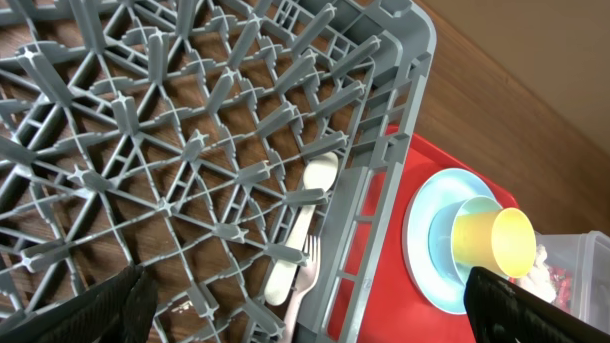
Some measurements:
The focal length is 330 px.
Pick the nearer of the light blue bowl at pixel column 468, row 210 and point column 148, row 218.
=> point column 148, row 218
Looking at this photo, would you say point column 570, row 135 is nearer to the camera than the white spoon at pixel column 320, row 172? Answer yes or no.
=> no
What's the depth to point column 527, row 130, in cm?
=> approx. 54.7 cm
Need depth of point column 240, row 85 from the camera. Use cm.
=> approx. 32.9 cm
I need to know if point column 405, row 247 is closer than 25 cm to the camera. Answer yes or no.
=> no
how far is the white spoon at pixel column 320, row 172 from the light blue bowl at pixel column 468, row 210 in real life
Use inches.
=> approx. 7.7 in
